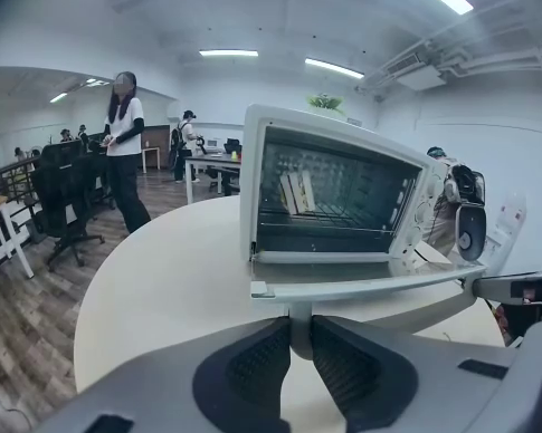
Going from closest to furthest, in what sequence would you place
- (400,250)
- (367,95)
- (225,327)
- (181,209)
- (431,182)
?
(225,327)
(431,182)
(400,250)
(181,209)
(367,95)

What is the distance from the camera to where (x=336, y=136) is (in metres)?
0.230

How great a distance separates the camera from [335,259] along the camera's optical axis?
1.065 ft

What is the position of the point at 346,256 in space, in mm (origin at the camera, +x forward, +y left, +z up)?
(327, -160, -83)

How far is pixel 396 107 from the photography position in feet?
10.264

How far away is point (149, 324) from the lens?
190mm

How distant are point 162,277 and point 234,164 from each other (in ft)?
6.011

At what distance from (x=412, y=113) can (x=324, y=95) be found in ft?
13.566

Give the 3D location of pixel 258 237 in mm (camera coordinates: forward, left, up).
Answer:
(317, 23, -38)

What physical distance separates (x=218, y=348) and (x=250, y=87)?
5.006 meters

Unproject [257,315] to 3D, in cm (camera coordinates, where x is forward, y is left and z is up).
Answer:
(22.4, 2.3, -14.4)

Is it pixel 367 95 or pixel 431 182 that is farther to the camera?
pixel 367 95

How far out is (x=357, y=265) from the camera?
0.328 meters

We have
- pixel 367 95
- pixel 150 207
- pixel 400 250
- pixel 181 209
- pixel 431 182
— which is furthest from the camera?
pixel 367 95

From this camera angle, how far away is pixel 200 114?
4.098 metres

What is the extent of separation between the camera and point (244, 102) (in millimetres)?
3960

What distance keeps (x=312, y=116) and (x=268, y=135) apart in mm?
69

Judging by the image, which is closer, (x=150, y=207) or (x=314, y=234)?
(x=314, y=234)

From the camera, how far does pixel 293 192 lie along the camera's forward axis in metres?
0.355

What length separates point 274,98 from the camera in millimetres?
3907

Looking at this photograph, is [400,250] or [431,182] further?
[400,250]

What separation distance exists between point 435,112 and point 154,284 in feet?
13.603

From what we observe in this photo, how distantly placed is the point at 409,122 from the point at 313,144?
4.179m
